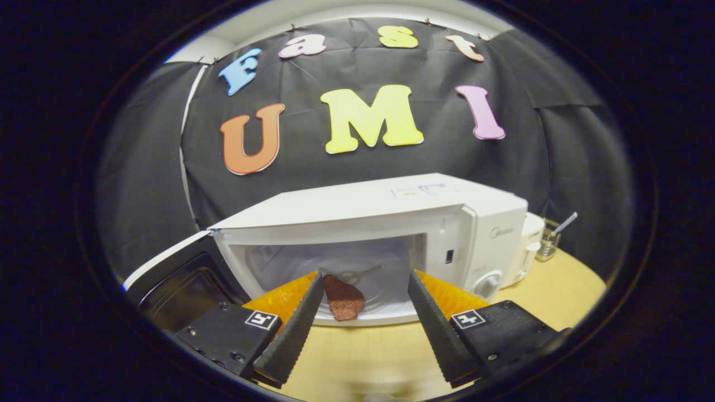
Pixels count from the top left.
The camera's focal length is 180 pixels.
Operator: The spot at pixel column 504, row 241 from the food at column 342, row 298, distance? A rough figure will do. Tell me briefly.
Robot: ~0.28 m
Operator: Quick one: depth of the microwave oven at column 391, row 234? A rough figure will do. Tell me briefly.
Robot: Roughly 0.17 m.
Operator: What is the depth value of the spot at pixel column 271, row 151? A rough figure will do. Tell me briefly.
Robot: About 0.59 m.
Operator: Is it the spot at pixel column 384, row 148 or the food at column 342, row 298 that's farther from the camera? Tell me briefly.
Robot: The spot at pixel column 384, row 148, I'd say.
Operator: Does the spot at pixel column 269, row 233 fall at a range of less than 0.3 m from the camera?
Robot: yep
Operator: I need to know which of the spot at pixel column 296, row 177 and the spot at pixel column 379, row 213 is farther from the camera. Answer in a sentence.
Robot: I'd go with the spot at pixel column 296, row 177.
